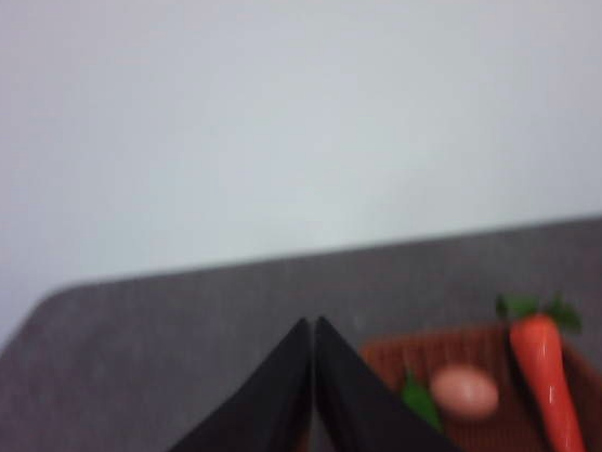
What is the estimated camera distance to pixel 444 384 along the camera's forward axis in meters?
0.436

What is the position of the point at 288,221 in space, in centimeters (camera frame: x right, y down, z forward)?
(-1.9, -0.7, 75.7)

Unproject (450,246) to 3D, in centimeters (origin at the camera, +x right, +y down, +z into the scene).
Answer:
(23.3, 3.2, 75.9)

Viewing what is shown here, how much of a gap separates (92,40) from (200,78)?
0.142 metres

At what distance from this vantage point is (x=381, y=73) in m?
0.687

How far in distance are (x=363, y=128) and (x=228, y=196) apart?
22.2 centimetres

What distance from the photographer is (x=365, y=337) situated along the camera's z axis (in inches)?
22.94

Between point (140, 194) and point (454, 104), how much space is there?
0.476 meters

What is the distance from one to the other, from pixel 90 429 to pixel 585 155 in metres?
0.771

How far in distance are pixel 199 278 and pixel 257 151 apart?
8.25 inches

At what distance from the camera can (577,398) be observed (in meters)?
0.413

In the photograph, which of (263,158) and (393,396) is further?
(263,158)

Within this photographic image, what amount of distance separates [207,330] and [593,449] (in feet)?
1.401

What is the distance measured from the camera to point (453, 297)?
2.092 feet

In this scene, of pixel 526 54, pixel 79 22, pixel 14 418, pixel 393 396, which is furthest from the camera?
pixel 526 54

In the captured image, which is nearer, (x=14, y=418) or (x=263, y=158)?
(x=14, y=418)

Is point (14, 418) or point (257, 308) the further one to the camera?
point (257, 308)

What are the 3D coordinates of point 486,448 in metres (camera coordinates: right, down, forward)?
(0.156, 0.186, 0.415)

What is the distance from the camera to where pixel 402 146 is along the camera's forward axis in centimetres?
72.9

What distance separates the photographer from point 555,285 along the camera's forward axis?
0.637 m

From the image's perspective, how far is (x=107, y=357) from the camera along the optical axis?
0.602 m

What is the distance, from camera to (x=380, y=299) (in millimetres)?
649

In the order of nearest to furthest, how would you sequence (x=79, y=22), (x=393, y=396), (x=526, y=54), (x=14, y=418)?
(x=393, y=396)
(x=14, y=418)
(x=79, y=22)
(x=526, y=54)
